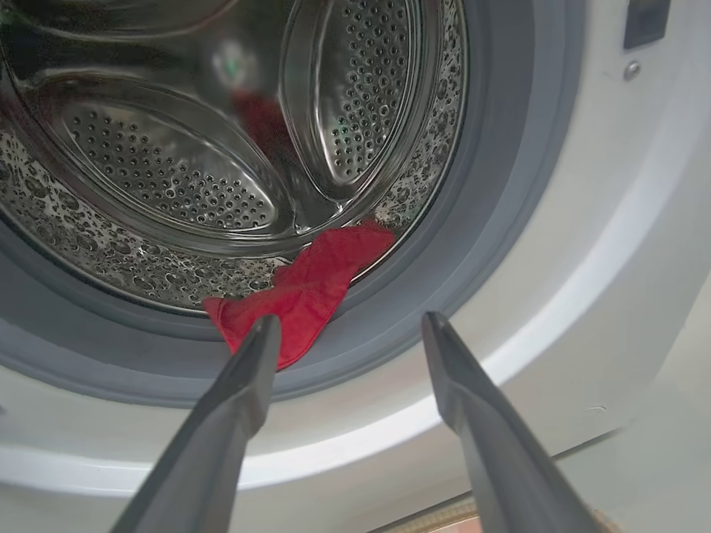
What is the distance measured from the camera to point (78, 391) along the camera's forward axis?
19.2 centimetres

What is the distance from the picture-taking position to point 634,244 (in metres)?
0.173

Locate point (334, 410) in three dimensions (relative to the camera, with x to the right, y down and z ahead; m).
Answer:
(-0.012, 0.085, 0.214)

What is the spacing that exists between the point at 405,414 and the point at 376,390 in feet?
0.115

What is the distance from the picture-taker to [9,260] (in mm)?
185

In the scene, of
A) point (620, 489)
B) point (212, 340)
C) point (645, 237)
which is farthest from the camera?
point (620, 489)

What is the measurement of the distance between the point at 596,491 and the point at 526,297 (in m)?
0.392

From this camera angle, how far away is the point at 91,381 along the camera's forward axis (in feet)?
0.637

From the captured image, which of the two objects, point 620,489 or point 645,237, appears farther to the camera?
point 620,489

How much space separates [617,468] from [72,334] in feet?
1.903

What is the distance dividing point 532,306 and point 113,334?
24.5cm

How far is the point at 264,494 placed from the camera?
23.4cm

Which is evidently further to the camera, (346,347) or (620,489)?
(620,489)

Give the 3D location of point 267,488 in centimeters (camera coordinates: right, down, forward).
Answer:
(-5.6, 14.4, 23.3)

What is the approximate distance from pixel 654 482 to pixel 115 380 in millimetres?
577

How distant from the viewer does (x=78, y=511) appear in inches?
7.91

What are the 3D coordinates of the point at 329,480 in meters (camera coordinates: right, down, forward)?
(-0.017, 0.139, 0.236)

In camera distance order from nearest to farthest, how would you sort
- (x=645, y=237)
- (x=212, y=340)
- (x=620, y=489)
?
(x=645, y=237)
(x=212, y=340)
(x=620, y=489)

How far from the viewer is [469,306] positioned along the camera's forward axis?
19.1 centimetres

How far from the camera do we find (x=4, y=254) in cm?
18.3

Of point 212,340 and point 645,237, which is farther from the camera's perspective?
point 212,340

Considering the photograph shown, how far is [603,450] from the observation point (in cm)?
46.2

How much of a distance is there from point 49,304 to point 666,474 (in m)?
0.642
